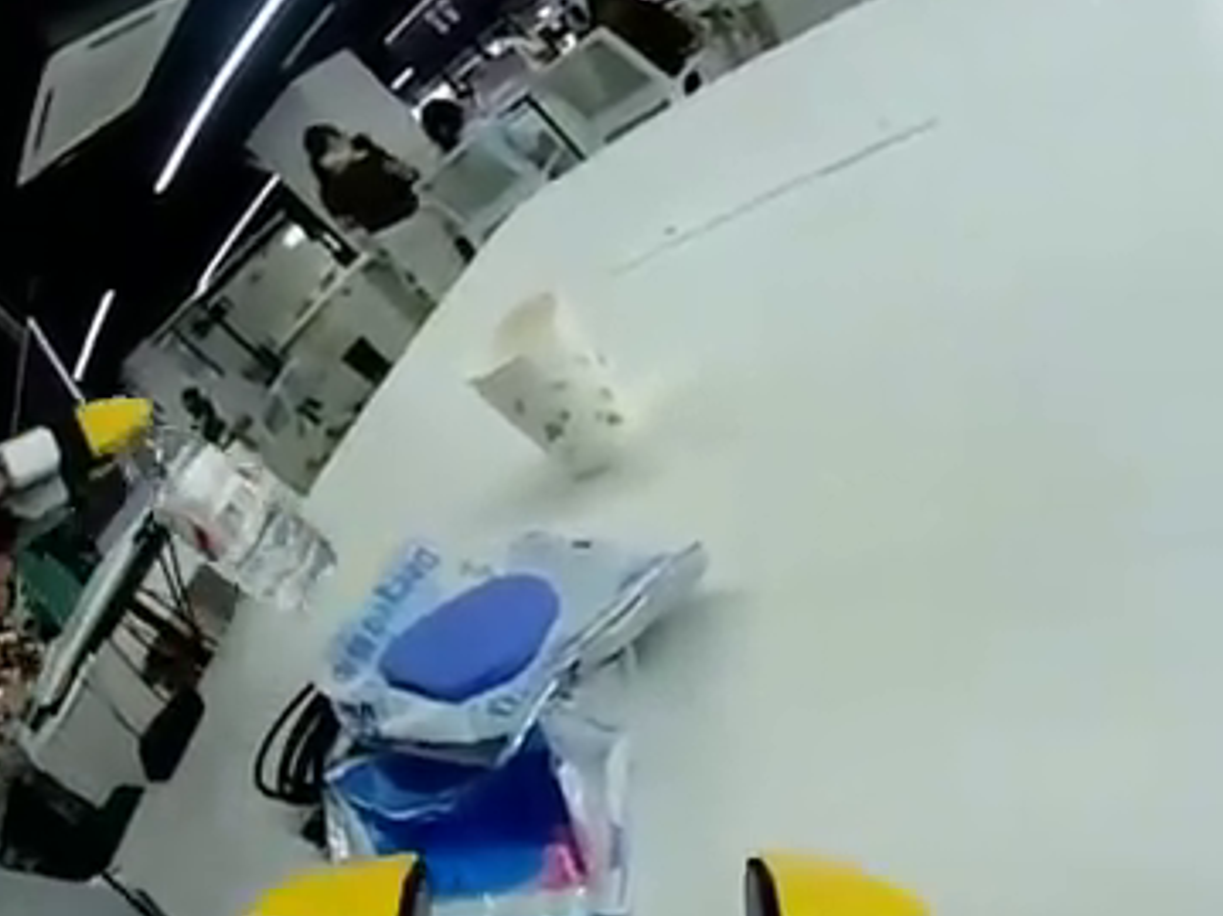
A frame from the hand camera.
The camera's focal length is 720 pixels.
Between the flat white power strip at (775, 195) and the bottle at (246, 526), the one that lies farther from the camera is the flat white power strip.
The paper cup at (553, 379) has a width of 2.1 inches.
